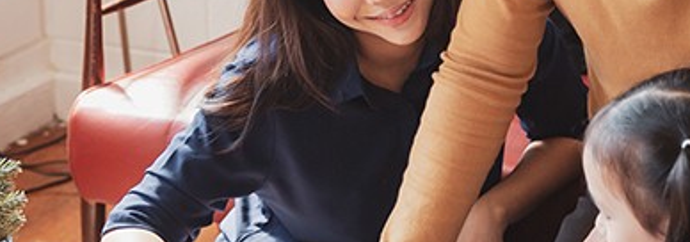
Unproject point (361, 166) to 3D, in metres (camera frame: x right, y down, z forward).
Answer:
(0.02, 0.05, 2.12)

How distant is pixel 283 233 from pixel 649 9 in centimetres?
51

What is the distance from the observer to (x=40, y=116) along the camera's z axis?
3800 millimetres

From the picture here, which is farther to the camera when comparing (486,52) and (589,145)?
(486,52)

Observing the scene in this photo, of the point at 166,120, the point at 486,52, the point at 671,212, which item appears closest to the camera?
the point at 671,212

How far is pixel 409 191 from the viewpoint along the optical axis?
201 centimetres

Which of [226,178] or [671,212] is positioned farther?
[226,178]

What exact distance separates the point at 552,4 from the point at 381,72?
0.21 m

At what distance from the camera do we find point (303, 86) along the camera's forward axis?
2.04 metres

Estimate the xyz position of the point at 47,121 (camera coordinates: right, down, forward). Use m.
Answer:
(-0.61, 0.00, 3.83)

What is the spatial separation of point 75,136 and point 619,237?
1.36 m

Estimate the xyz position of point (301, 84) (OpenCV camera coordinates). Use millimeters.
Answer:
(-48, -40, 2037)

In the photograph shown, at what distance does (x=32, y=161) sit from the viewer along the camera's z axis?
3.63 meters

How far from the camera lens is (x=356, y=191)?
2.13 metres

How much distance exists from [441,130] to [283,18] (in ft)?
0.70

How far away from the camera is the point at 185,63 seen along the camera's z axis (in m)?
2.87

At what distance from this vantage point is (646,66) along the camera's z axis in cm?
204

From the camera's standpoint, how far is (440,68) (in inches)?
82.1

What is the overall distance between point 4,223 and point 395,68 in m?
0.57

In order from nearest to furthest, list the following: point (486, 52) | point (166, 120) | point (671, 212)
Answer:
point (671, 212), point (486, 52), point (166, 120)

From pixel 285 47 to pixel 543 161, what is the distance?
347 millimetres

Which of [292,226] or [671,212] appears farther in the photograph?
[292,226]

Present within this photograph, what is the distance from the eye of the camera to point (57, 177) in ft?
11.6
